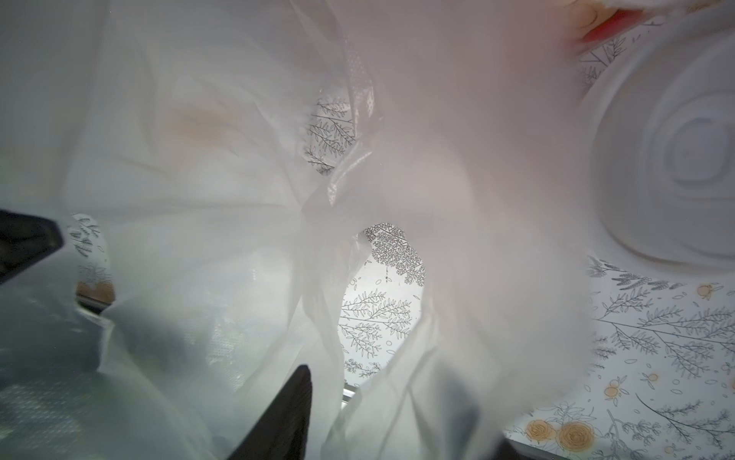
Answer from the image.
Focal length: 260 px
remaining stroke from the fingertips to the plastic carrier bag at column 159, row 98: 248 mm.
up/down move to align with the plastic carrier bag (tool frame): 85 mm up.
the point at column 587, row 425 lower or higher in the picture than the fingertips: Lower.
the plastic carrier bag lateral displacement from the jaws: 235 mm to the left.
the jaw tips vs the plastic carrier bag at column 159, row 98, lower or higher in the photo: Lower.
